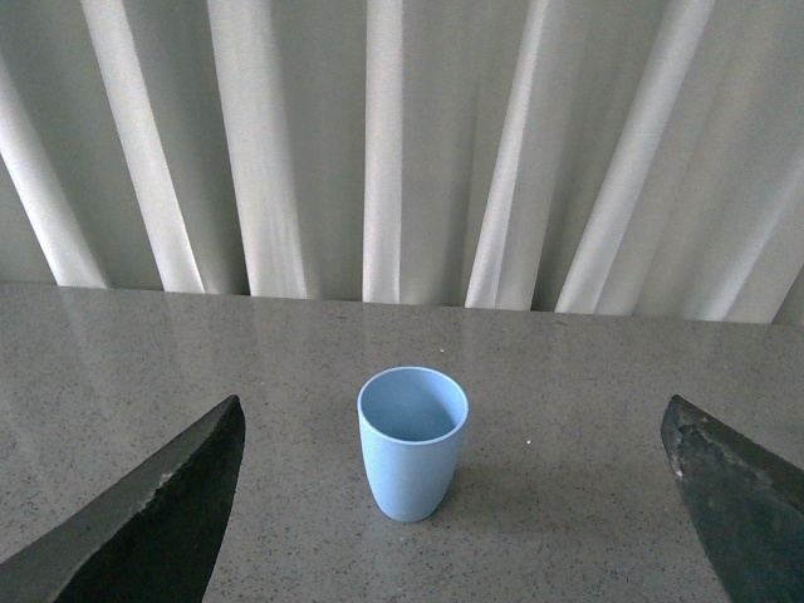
breadth of the blue cup	7.1cm.
longest side of the blue cup	12.0cm.
